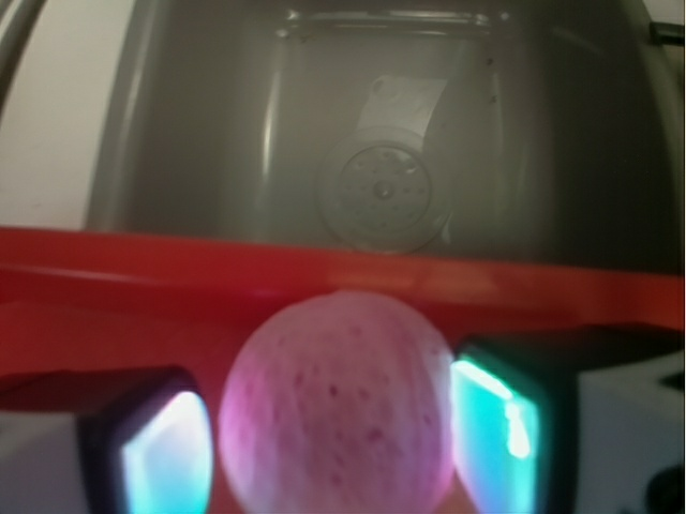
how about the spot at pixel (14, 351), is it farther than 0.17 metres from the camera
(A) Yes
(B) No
(B)
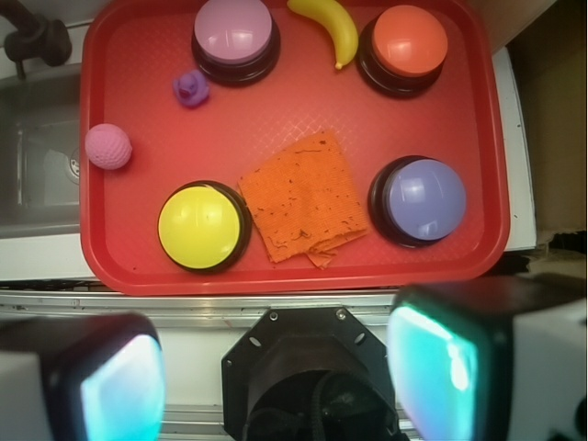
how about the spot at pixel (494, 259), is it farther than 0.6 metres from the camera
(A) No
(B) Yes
(A)
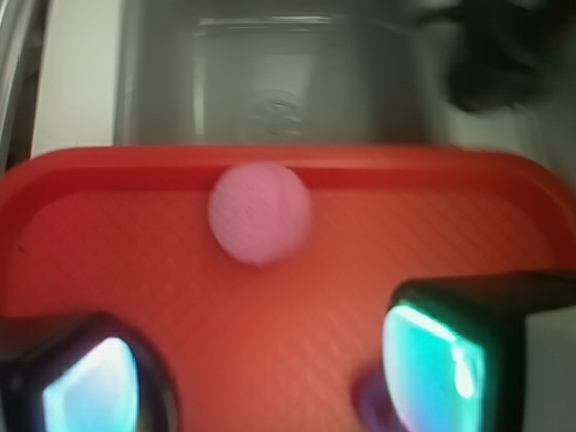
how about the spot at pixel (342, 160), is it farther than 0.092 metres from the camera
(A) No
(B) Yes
(B)
